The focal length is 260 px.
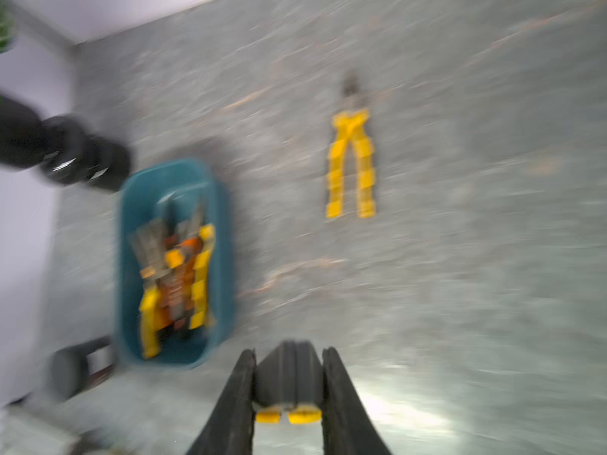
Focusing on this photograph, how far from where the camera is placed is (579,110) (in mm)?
274

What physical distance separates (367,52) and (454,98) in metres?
0.12

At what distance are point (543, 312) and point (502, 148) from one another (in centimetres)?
15.8

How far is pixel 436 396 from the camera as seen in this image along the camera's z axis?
0.925 ft

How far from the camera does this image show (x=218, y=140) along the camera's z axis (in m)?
0.39

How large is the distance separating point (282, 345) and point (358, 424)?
0.097 ft

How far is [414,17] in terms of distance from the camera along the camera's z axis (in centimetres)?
32.8

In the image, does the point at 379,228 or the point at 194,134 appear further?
the point at 194,134

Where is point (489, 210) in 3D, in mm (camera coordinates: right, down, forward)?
(195, -17, 285)

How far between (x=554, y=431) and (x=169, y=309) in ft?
1.39

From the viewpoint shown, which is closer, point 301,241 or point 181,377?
point 301,241

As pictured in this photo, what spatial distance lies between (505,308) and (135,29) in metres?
0.72

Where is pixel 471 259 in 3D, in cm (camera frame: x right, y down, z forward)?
(17.6, 3.1, 28.5)

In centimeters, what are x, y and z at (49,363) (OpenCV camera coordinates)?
(-38.5, 19.3, 36.2)

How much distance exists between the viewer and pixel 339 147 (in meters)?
0.33

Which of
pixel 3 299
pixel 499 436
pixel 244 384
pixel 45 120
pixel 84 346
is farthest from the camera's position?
pixel 3 299

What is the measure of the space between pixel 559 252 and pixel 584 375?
0.10 m

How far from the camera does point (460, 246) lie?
0.948 feet

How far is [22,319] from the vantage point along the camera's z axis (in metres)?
0.49

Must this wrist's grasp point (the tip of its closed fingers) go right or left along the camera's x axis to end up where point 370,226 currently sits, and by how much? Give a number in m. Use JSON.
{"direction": "right", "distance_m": 0.087}

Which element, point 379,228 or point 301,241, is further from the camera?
point 301,241

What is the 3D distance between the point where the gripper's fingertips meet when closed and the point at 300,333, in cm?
24.2

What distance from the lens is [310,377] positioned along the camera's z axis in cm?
7.9

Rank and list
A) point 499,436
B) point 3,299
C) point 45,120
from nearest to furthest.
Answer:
point 499,436, point 45,120, point 3,299

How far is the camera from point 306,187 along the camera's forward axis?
0.34m

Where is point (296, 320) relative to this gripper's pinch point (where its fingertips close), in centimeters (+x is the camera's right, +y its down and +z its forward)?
(-0.3, 6.2, 23.2)

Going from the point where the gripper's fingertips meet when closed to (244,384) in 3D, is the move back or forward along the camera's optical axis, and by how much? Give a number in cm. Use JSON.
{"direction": "back", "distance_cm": 2.1}
